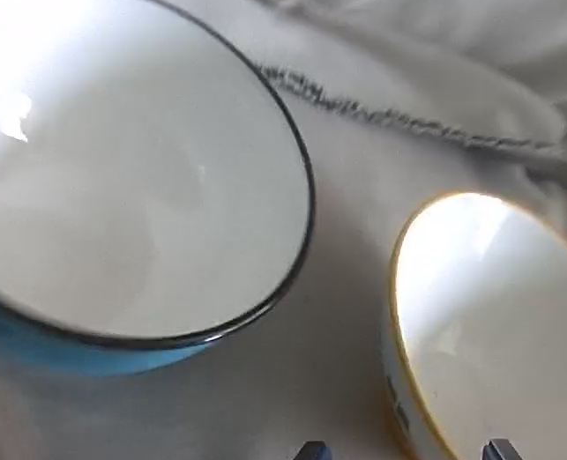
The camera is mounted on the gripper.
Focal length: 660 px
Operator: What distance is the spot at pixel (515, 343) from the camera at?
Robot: Roughly 11.7 inches
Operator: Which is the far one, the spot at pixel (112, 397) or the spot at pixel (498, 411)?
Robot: The spot at pixel (498, 411)
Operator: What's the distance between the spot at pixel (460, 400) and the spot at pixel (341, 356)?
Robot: Roughly 2.5 inches
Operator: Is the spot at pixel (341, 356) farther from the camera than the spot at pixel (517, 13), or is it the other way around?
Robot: The spot at pixel (517, 13)
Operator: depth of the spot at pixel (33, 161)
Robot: Roughly 10.0 inches
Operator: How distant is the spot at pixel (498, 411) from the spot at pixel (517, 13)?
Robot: Roughly 11.7 inches
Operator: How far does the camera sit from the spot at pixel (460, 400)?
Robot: Roughly 11.4 inches
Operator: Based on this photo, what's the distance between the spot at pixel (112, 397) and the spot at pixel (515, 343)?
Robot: Roughly 7.4 inches
